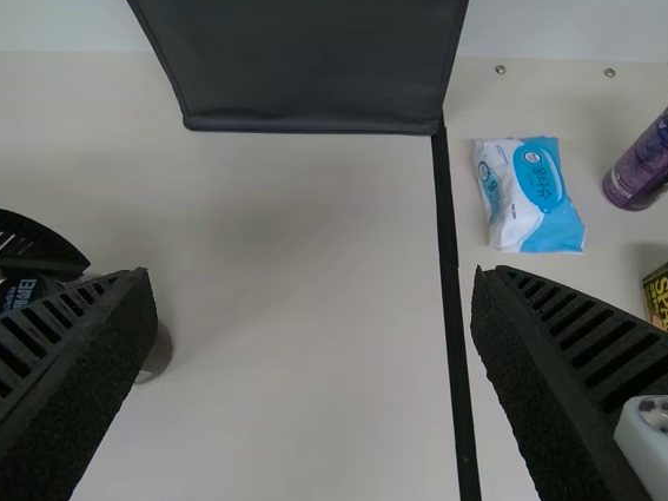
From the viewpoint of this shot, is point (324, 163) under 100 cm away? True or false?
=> true
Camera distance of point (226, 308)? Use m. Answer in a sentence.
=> The distance between the lens and point (226, 308) is 0.449 m.
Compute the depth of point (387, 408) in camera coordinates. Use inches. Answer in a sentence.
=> The estimated depth of point (387, 408) from the camera is 16.1 in.
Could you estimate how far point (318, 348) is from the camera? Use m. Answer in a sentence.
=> In camera coordinates, point (318, 348) has a depth of 0.432 m.
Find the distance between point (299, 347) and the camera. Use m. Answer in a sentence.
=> Along the camera's viewing axis, point (299, 347) is 0.433 m out.
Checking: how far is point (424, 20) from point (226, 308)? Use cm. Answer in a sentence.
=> As the crow flies, point (424, 20) to point (226, 308) is 32.0 cm.
